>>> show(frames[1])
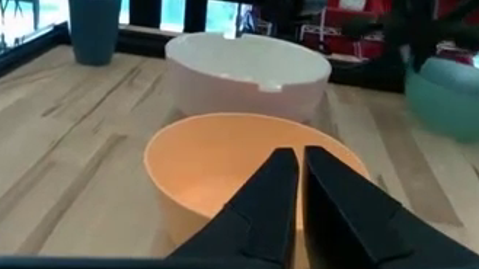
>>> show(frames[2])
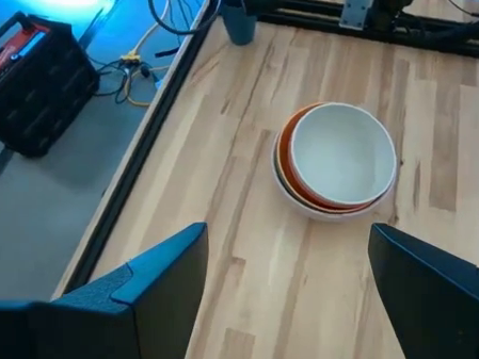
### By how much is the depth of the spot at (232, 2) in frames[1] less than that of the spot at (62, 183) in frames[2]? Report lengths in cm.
55.4 centimetres

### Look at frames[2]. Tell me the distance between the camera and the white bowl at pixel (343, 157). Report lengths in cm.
50.3 centimetres

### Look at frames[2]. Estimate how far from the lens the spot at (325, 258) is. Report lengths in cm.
53.7 centimetres

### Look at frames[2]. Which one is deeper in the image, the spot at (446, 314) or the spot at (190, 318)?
the spot at (190, 318)

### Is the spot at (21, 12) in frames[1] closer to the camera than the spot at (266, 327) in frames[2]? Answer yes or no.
no

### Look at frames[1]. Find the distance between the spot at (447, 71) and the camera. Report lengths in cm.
66.6 centimetres

